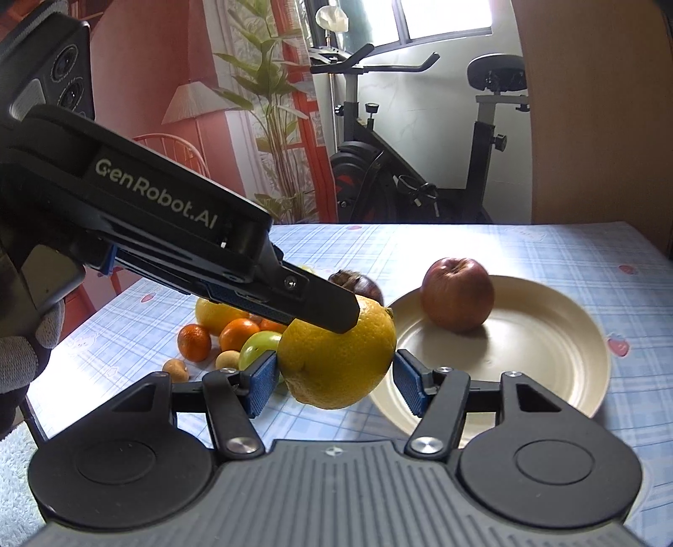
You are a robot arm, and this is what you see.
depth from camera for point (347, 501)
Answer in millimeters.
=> Approximately 43 millimeters.
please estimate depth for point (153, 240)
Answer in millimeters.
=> Approximately 72 millimeters.
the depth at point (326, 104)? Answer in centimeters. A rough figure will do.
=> Approximately 141 centimeters.
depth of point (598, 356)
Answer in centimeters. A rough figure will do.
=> Approximately 17 centimeters.
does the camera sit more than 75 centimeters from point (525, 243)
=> No.
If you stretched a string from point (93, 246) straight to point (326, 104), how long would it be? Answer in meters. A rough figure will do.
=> Approximately 1.58 meters.
